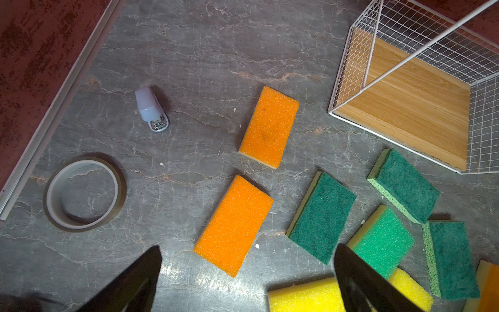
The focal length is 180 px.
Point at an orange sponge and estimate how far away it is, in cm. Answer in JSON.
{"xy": [224, 243], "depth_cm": 24.7}
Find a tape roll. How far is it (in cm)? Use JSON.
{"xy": [59, 219], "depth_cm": 22.8}
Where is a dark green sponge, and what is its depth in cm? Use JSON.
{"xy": [394, 177], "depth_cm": 30.8}
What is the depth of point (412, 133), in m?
0.336
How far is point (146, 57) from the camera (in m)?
0.295
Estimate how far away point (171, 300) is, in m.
0.243
